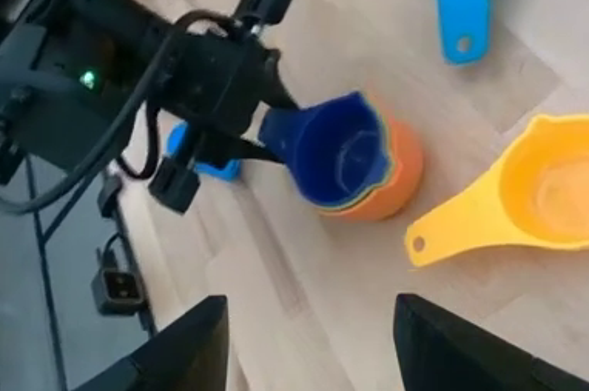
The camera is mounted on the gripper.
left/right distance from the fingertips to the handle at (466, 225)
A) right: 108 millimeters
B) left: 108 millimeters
A)
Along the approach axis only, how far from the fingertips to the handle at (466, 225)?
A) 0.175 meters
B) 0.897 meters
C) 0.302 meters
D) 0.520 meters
A)
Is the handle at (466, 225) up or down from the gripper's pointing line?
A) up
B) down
B)
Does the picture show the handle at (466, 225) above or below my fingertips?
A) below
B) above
B)
